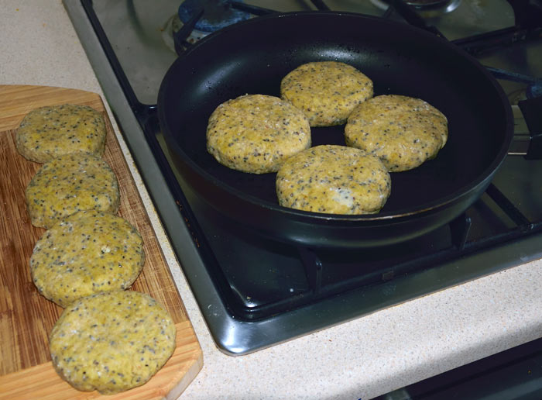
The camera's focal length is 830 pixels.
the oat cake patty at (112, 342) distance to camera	55.3 centimetres
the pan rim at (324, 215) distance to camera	55.6 centimetres
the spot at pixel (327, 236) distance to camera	57.1 centimetres
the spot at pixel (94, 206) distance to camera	64.4 centimetres
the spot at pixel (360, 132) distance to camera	70.5 centimetres
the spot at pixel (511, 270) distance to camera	63.7 centimetres
